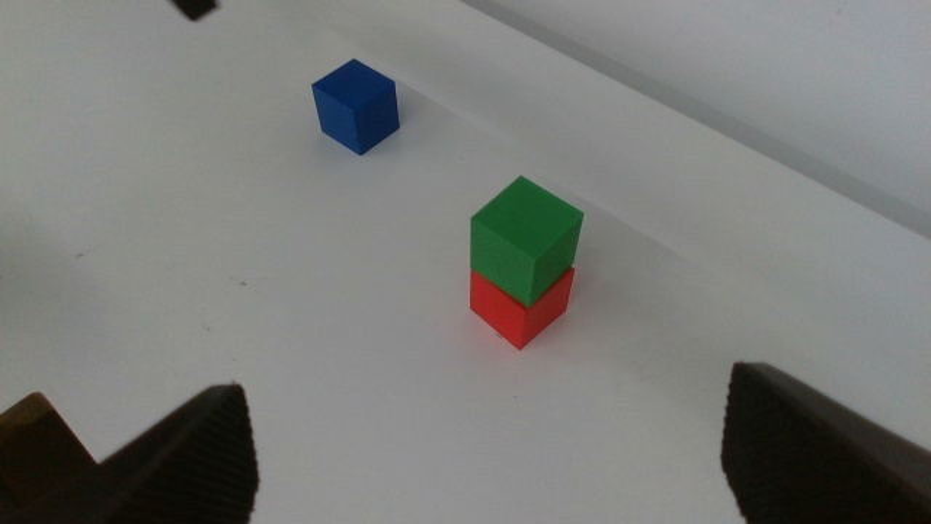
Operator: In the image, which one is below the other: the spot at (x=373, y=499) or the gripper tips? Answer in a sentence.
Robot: In the image, the spot at (x=373, y=499) is below the gripper tips.
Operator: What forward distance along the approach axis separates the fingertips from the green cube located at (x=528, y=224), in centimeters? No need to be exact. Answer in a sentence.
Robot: In the gripper's forward direction, the gap from the tips to the green cube located at (x=528, y=224) measures 27 centimeters.
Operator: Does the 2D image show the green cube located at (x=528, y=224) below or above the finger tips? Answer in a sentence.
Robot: The green cube located at (x=528, y=224) appears above the finger tips in the 2D image.
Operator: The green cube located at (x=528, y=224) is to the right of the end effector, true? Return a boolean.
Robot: True
